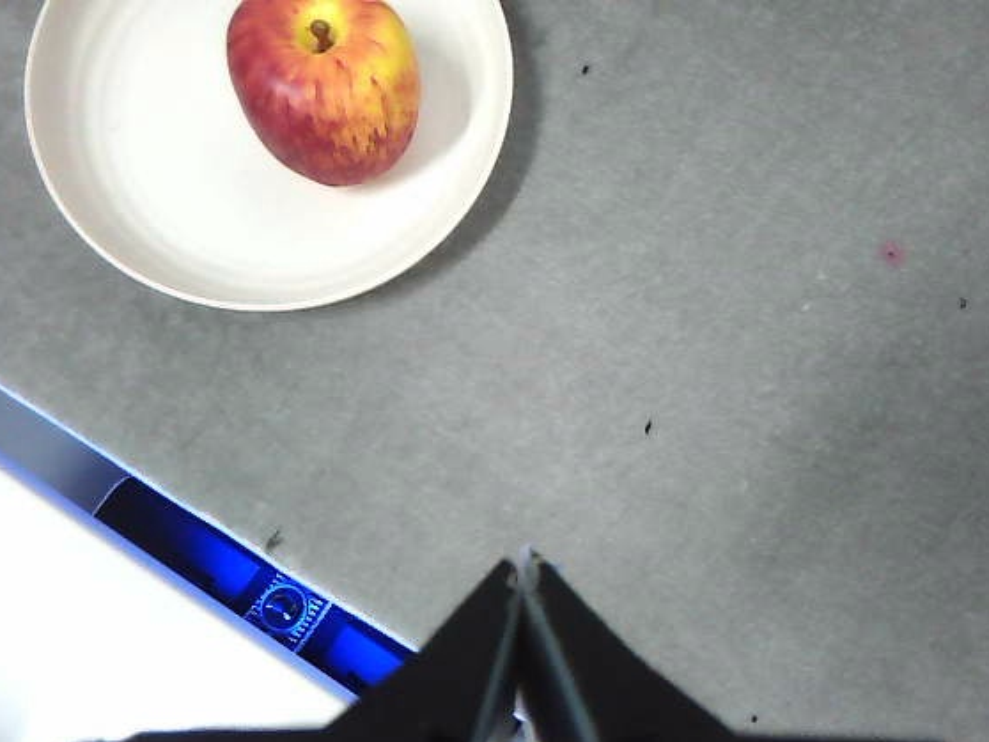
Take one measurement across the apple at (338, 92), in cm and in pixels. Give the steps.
True size ~ 6.9 cm
Endpoints: (236, 92), (420, 92)
Size in pixels = 420 - 236 = 184 px
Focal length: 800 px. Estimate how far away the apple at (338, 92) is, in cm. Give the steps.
Distance from the camera = focal length * true size / size in pixels = 800 * 6.9 / 184 = 30.0 cm
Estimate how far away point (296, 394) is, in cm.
34.1
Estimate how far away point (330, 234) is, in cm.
34.7
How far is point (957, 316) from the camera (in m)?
0.351
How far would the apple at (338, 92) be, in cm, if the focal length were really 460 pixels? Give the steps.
Distance from the camera = focal length * true size / size in pixels = 460 * 6.9 / 184 = 17.2 cm
